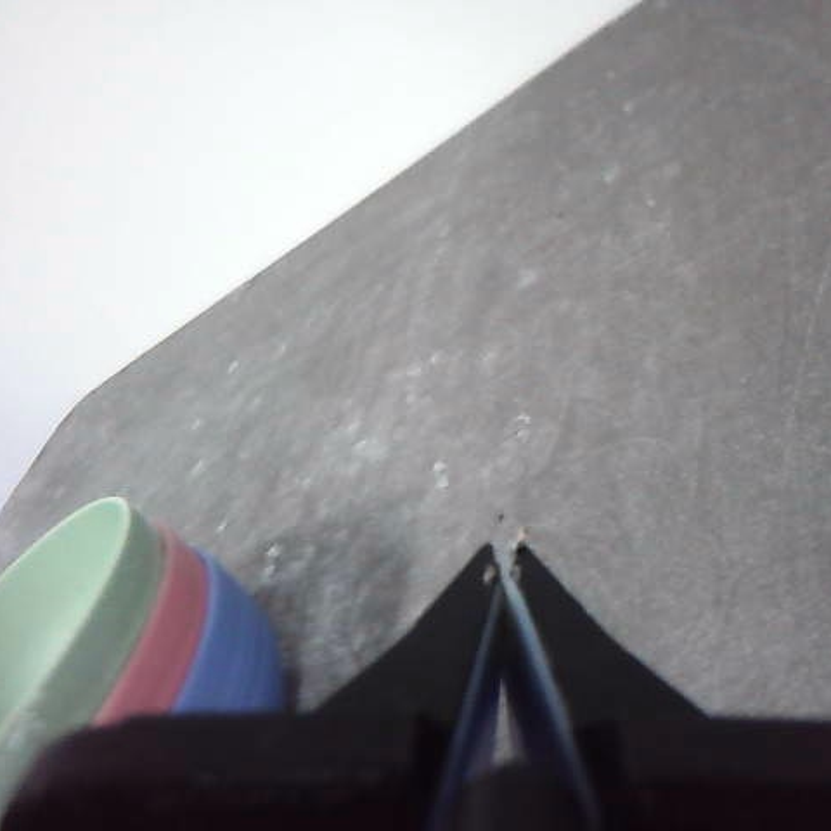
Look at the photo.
Question: Left or right: which way does the green bowl at (7,684) travel to reach the red bowl at (161,658) in this shot?
Answer: right

Question: The blue bowl at (234,676) is fixed in place; which horizontal direction should the green bowl at (7,684) be shifted to reach it?
Answer: right

Question: Considering only down and up in the image, which one backs the gripper off from the red bowl at (161,658)?
Answer: up

Question: Down or up in the image: which way moves the gripper away from the blue bowl at (234,676)?
Answer: up

